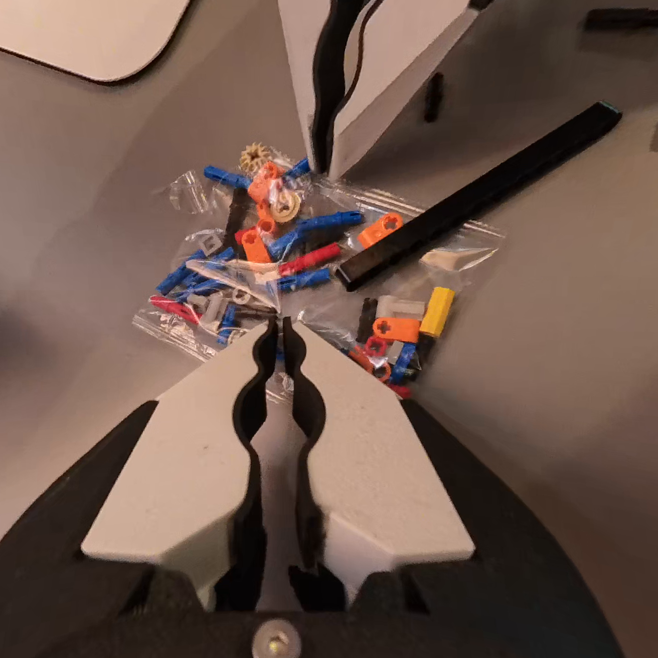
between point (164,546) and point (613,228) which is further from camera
Point (613,228).
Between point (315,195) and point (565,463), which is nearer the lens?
Point (565,463).
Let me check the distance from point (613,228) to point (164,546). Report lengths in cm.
16 cm.
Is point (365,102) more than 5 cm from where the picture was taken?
Yes.
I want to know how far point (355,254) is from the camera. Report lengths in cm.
16 cm.
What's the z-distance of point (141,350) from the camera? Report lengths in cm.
16 cm.
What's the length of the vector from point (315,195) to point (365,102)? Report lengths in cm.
4 cm.
